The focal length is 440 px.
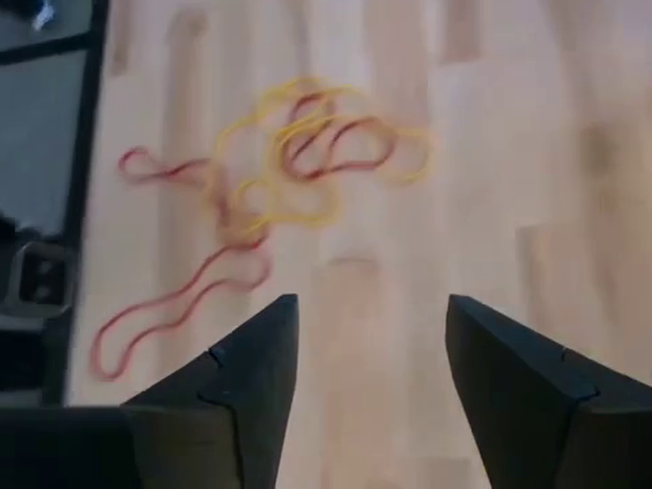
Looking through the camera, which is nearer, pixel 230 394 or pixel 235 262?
pixel 230 394

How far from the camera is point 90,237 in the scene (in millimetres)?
347

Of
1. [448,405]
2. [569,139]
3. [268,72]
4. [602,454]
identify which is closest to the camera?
[602,454]

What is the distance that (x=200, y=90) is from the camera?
0.361m

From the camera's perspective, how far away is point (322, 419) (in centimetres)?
27.8

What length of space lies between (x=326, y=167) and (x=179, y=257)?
0.411 feet

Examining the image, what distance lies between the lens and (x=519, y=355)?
7.4cm

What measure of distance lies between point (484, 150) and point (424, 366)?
0.149 meters

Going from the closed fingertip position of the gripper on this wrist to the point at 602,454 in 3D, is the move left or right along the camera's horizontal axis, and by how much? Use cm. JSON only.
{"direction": "right", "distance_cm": 2.1}

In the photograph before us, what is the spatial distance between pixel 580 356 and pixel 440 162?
24.4 centimetres

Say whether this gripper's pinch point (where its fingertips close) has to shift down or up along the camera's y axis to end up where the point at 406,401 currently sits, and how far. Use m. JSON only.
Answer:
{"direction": "down", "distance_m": 0.078}

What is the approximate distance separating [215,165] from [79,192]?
11.7 cm

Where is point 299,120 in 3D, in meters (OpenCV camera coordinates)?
(-0.020, -0.094, 0.335)

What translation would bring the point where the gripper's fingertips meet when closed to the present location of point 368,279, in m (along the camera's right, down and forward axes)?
(0.015, 0.005, 0.185)

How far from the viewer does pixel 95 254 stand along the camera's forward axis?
1.124 ft

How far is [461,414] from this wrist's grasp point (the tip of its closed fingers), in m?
0.186

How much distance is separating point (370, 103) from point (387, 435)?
227 mm

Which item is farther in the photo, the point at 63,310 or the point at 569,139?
the point at 63,310

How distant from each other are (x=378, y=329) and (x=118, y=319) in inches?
7.39

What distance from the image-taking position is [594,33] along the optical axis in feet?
0.990

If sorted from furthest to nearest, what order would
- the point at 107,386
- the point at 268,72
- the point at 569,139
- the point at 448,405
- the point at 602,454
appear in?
the point at 268,72
the point at 107,386
the point at 569,139
the point at 448,405
the point at 602,454

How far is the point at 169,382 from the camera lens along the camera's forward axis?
6.5cm

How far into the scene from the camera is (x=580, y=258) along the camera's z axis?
26.8cm

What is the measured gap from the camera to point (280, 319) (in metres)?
0.089

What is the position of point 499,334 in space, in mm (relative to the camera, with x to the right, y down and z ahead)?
(33, 17, 82)

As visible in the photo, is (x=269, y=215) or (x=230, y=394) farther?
(x=269, y=215)

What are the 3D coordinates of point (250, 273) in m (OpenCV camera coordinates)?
(-0.052, 0.020, 0.312)
